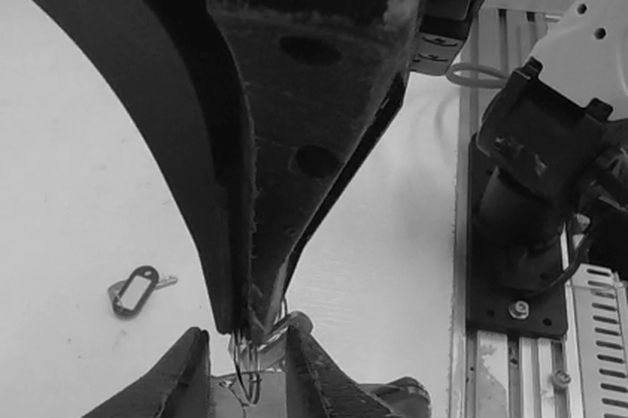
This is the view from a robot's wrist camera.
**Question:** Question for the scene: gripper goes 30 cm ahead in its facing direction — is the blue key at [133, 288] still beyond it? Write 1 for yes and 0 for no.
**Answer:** 0

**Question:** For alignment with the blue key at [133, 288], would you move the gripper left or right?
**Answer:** left

